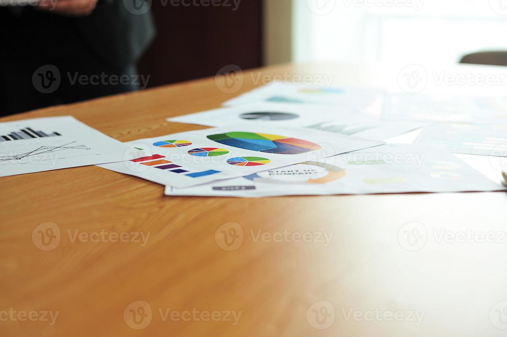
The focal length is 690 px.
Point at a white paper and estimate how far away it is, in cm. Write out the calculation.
Pixel: (229, 153)
Edge pixels: (98, 165), (380, 143)
Span in the image = √((380 − 98)² + (165 − 143)²) = 283 px
True span ≈ 33.5 cm
Depth = focal length × true span ÷ span in the image = 690 × 33.5 ÷ 283 = 81.7 cm
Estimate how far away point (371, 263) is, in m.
0.59
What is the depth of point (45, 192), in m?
0.72
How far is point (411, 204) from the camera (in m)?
0.69
